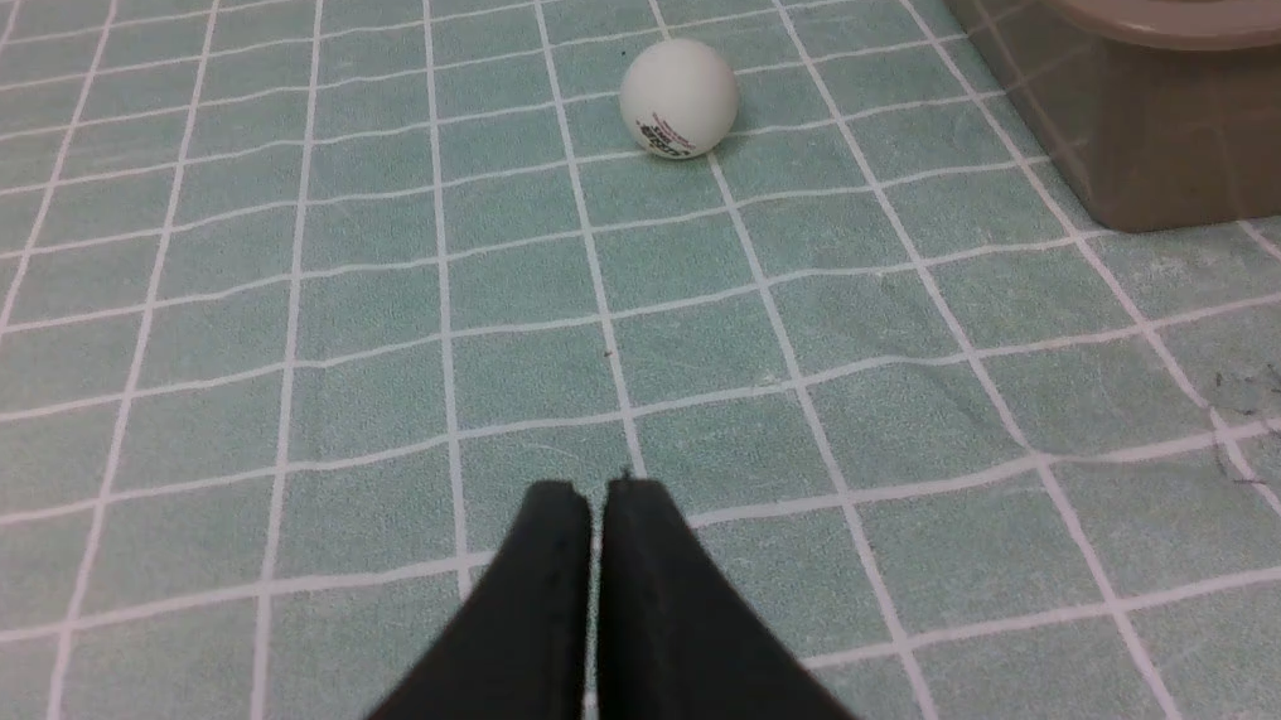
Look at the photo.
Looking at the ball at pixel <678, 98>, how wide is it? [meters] 0.037
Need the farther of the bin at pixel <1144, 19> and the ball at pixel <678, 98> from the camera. ball
